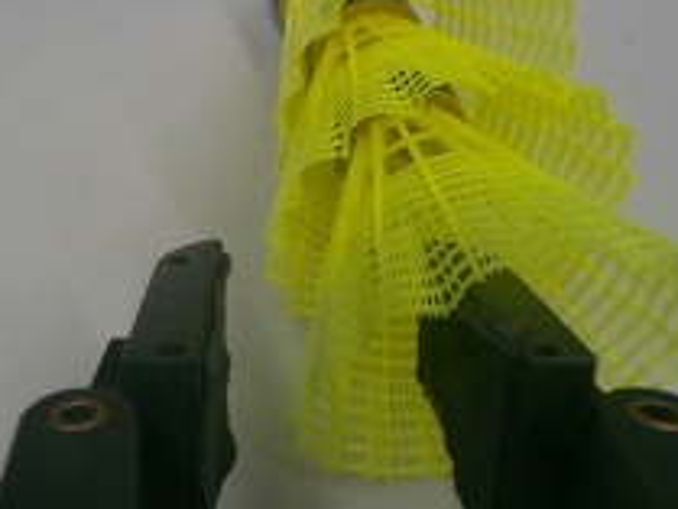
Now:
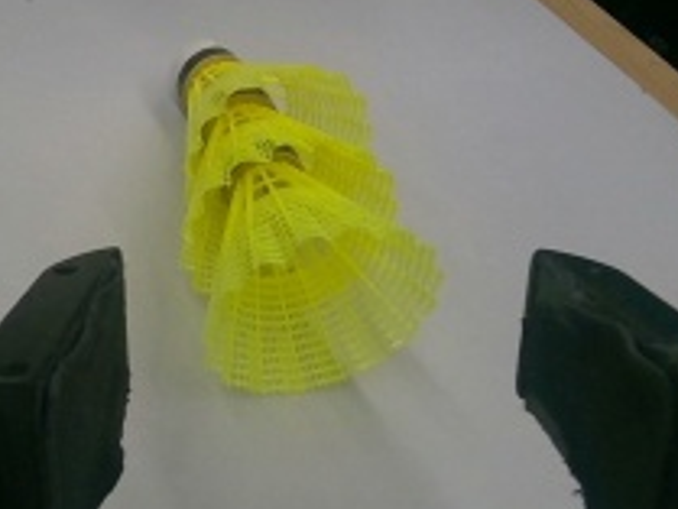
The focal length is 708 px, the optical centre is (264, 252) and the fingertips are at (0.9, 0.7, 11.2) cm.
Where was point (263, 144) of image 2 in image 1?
[403, 79]
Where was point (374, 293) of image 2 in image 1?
[580, 329]
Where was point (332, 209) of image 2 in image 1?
[519, 189]
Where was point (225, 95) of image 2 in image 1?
[339, 2]
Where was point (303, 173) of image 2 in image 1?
[468, 127]
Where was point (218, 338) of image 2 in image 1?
[323, 390]
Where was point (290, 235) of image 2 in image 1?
[446, 232]
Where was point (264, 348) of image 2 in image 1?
[392, 405]
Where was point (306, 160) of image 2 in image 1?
[471, 103]
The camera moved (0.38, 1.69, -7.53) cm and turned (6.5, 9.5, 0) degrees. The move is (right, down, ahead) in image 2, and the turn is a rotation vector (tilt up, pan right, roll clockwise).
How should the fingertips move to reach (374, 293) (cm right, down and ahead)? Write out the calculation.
Match in image 1: (580, 329)
Lens distortion: small
Without the rotation = (580, 329) rotated by (-6.5, -9.5, 0) degrees = (452, 405)
Shift in y = 405 − 293 = 112 px
Pixels from centre = 405 − 252 = 153 px
Depth = (focal length × move down − pixels from centre × move ahead) ÷ shift = (708 × 1.69 − 153 × (-7.53)) ÷ 112 = (1196.52 − (-1152.09)) ÷ 112 = 2348.61 ÷ 112 = 21.0 cm
Right of the camera = (x − centre x) × depth ÷ focal length = (374 − 264) × 21.0 ÷ 708 = 3.3 cm
Down from the camera = (y − centre y) × depth ÷ focal length = (293 − 252) × 21.0 ÷ 708 = 1.2 cm
Offset = (right, down, depth) − fingertips = (3.3, 1.2, 21.0) − (0.9, 0.7, 11.2) = (2.4, 0.5, 9.8) cm
Is that point where the fingertips would close? no
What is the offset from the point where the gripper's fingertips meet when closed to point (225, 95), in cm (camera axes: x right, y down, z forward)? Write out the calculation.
Match in image 1: (339, 2)
Lens distortion: small
Without the rotation = (339, 2) rotated by (-6.5, -9.5, 0) degrees = (221, 90)
Shift in y = 90 − 95 = -5 px, too small to triangulate
Depth ≈ 22.2 cm
Right of the camera = (x − centre x) × depth ÷ focal length = (225 − 264) × 22.2 ÷ 708 = -1.2 cm
Down from the camera = (y − centre y) × depth ÷ focal length = (95 − 252) × 22.2 ÷ 708 = -4.9 cm
Offset = (right, down, depth) − fingertips = (-1.2, -4.9, 22.2) − (0.9, 0.7, 11.2) = (-2.1, -5.6, 11.0) cm
Is that point where the fingertips would close? no
